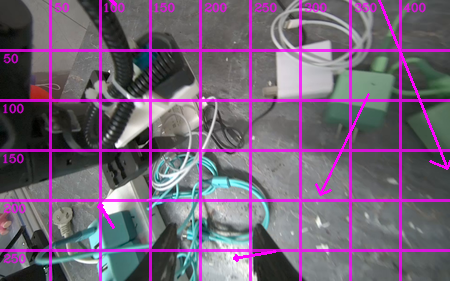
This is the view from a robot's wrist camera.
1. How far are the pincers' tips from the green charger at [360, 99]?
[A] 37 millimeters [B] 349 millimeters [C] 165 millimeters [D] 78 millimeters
[C]
